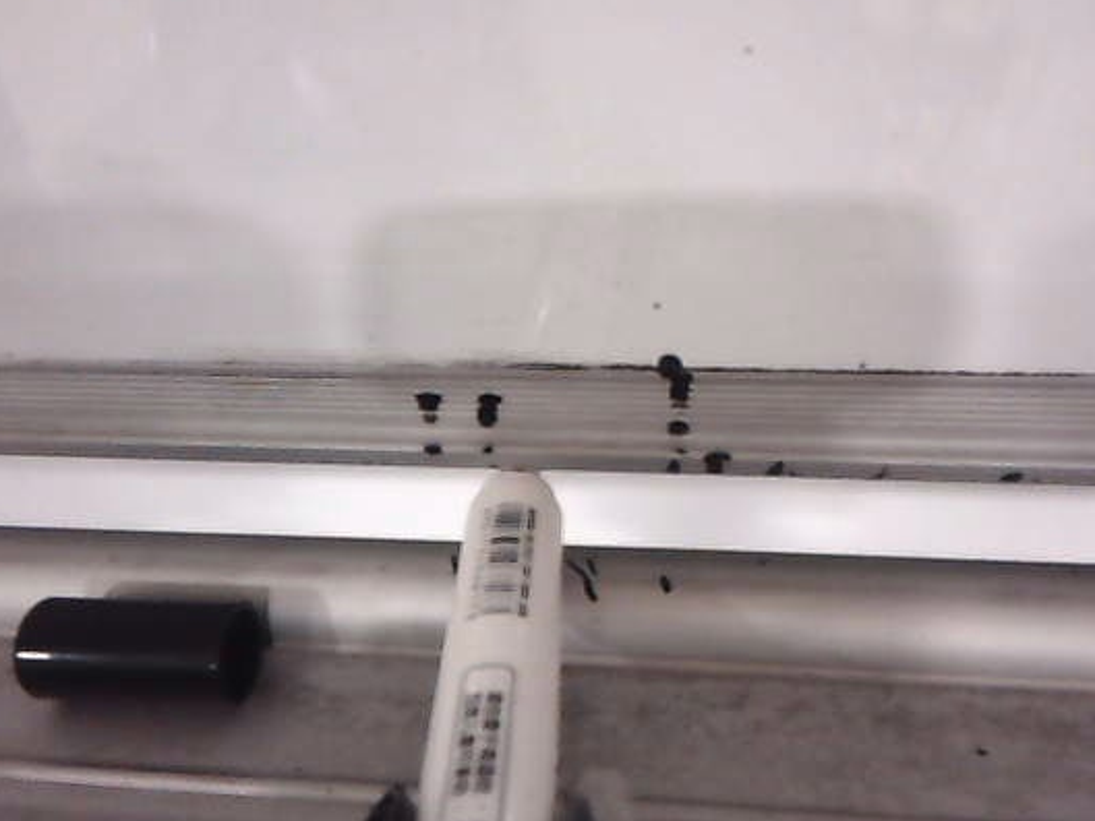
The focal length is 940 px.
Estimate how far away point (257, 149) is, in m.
0.121
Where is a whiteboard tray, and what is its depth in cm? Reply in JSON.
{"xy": [882, 513], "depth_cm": 14.1}
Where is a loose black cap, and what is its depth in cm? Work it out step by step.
Position in the image: (143, 646)
Endpoints: (140, 687), (142, 596)
Size in pixels = sqrt((142 - 140)^2 + (687 - 596)^2) = 91 px
True size ≈ 1.3 cm
Distance = focal length * true size / size in pixels = 940 * 1.3 / 91 = 13.4 cm
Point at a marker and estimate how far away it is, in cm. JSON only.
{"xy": [485, 735], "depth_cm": 9.8}
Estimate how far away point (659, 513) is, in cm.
14.4
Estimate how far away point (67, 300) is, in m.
0.139
